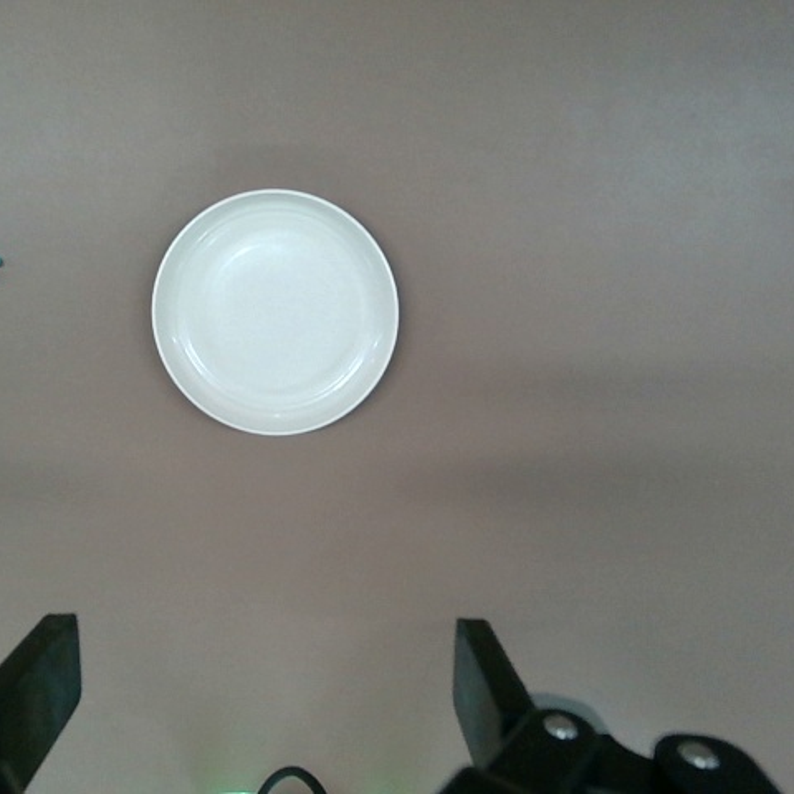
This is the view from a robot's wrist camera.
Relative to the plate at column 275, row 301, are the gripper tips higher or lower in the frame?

lower

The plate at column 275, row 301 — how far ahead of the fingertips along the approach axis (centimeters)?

38.0cm

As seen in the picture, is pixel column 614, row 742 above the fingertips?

no

